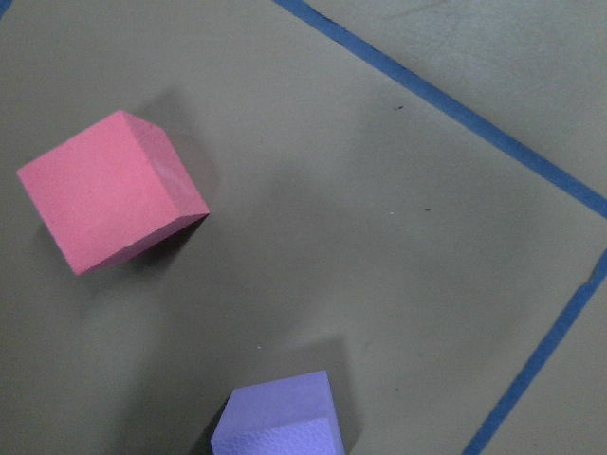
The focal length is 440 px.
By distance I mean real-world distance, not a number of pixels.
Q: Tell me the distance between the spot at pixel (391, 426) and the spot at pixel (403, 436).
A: 10 millimeters
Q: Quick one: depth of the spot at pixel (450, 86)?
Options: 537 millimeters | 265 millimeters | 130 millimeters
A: 265 millimeters
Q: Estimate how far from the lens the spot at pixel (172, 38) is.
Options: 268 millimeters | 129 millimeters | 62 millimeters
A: 268 millimeters
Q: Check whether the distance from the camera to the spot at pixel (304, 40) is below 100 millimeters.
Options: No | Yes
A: No
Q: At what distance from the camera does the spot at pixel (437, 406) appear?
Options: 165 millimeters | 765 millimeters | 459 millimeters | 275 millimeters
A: 275 millimeters
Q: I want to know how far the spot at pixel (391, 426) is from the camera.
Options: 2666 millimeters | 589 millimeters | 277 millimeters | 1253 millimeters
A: 277 millimeters
